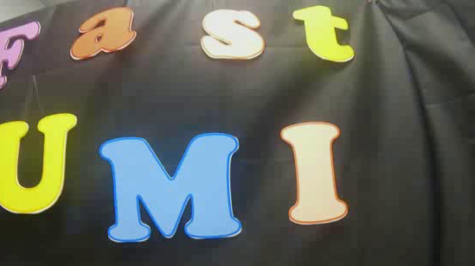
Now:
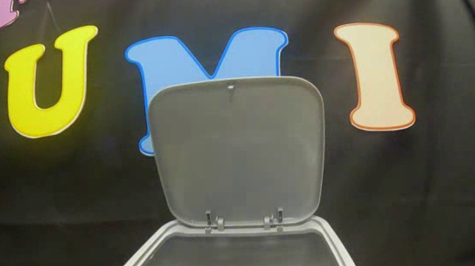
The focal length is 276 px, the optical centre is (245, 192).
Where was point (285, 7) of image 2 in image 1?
[241, 108]
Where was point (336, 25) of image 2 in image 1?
[283, 126]
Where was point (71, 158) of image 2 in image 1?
[46, 232]
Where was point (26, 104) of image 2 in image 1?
[8, 180]
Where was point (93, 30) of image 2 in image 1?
[72, 120]
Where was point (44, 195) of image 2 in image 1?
[21, 261]
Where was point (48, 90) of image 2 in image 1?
[29, 170]
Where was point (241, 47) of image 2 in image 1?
[198, 153]
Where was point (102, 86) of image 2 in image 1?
[78, 177]
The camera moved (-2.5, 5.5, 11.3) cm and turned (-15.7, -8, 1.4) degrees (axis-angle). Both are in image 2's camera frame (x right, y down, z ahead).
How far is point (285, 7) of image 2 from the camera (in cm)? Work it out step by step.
Same point in image 1: (241, 108)
Lens distortion: too large to triangulate
Estimated depth ≈ 47.5 cm
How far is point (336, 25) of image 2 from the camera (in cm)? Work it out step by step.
Same point in image 1: (283, 126)
Lens distortion: too large to triangulate
Estimated depth ≈ 48.9 cm
